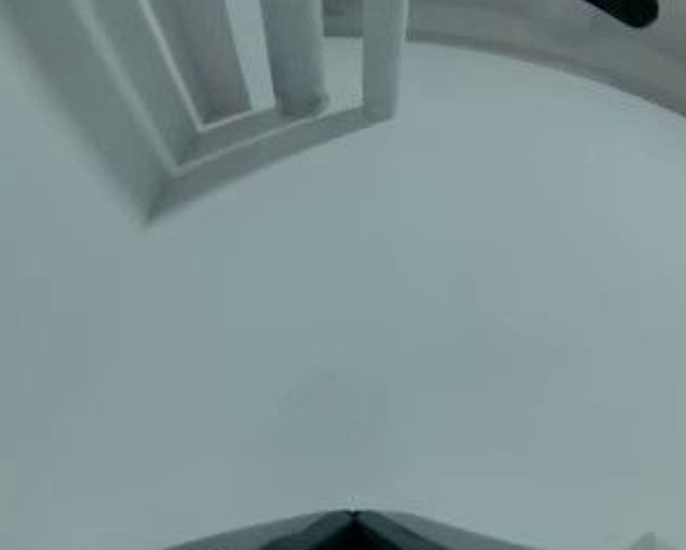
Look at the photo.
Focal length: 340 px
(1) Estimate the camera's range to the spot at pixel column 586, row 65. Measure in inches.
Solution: Approx. 54.5 inches.
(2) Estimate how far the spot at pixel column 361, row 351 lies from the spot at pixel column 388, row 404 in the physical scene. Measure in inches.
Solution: Approx. 4.0 inches.
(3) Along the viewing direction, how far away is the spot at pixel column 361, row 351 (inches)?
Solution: Approx. 22.5 inches.
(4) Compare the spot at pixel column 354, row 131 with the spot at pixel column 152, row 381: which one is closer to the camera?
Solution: The spot at pixel column 152, row 381.
